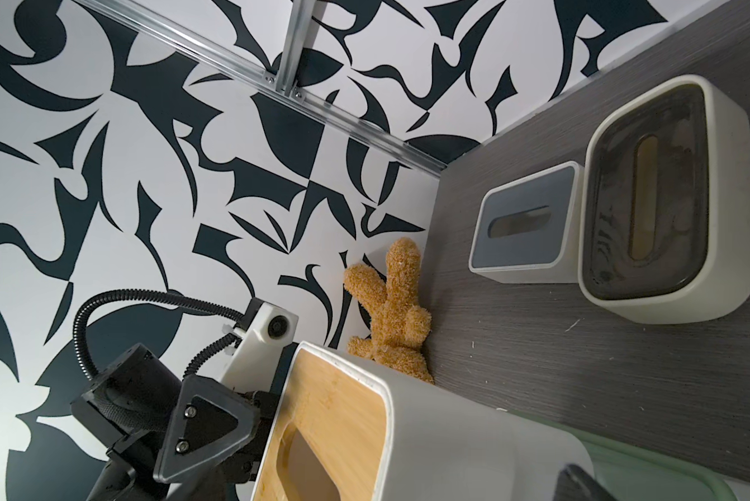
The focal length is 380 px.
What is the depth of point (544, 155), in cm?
58.0
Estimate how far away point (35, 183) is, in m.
0.632
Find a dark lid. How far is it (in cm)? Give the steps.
Location: (646, 178)
Opposite edges: (643, 296), (645, 103)
Span in the image = √((645 − 643)² + (296 − 103)²) = 193 px
Real span ≈ 18.0 cm
Distance from the camera = focal length × real span / span in the image = 380 × 18.0 / 193 = 35.4 cm
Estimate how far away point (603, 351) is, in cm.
40.4
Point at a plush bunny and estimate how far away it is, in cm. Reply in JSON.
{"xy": [400, 318], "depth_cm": 73.3}
